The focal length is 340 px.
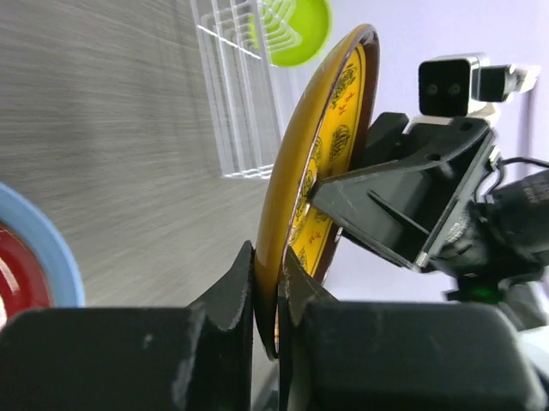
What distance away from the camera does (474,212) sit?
24.6cm

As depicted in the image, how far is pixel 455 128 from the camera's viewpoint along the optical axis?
0.203 meters

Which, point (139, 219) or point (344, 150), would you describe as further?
point (139, 219)

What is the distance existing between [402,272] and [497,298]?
54.7 cm

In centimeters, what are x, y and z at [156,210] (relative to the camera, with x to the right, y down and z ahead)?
(-12.4, 0.3, 35.0)

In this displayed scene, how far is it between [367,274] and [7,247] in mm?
756

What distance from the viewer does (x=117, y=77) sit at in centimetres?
32.2

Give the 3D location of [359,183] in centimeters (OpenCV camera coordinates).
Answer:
(4.4, -1.2, 17.5)

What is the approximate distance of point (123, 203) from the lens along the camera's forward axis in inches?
12.25

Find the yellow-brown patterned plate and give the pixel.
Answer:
(295, 197)

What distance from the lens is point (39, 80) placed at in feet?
0.823

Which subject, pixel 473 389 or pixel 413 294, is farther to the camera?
pixel 413 294

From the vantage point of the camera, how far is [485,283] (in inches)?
10.95

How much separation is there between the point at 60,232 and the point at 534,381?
290mm

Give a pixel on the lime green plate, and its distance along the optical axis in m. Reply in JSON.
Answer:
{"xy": [300, 30], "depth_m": 0.604}

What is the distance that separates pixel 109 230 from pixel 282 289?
0.820 ft

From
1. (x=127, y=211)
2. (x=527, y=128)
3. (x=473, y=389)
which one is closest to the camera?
(x=473, y=389)

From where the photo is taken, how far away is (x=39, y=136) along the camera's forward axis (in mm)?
247

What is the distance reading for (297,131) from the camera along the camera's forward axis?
104 mm
